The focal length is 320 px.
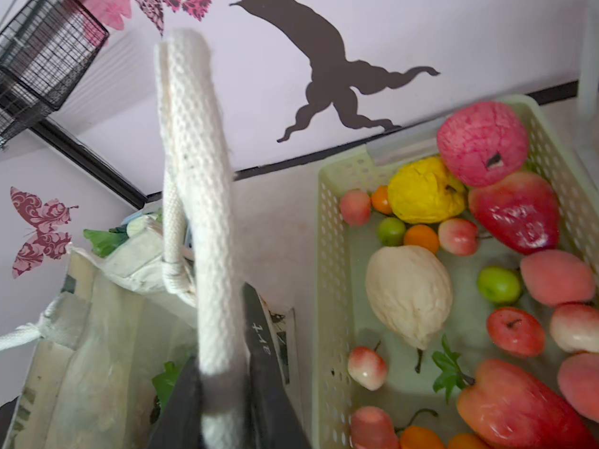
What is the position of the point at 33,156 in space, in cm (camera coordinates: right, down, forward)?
(-58.1, -13.6, 58.1)

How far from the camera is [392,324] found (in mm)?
332

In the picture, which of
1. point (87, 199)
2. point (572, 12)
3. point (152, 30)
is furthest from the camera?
point (87, 199)

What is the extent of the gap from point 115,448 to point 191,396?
264 mm

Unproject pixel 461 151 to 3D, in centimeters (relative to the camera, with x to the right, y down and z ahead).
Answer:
(13.7, -6.3, 31.7)

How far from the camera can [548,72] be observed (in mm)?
441

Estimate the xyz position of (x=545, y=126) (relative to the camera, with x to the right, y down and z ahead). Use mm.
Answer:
(197, -79, 313)

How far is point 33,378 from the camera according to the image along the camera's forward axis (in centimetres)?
21.4

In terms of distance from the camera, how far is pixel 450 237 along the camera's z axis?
0.355 m

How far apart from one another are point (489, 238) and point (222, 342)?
13.64 inches

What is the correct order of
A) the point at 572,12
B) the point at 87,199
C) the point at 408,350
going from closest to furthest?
the point at 408,350
the point at 572,12
the point at 87,199

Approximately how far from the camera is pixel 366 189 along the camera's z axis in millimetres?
436

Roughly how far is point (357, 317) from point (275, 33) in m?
0.354

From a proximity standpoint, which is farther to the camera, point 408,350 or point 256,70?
point 256,70

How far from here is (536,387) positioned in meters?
0.271

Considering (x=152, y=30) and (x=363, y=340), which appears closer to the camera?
(x=363, y=340)

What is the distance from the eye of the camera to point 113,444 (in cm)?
25.9

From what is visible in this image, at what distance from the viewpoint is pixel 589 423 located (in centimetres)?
29.0

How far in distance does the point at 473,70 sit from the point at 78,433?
0.556m

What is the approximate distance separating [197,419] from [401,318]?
275 mm

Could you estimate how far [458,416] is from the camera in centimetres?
31.7

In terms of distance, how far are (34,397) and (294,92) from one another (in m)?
0.466
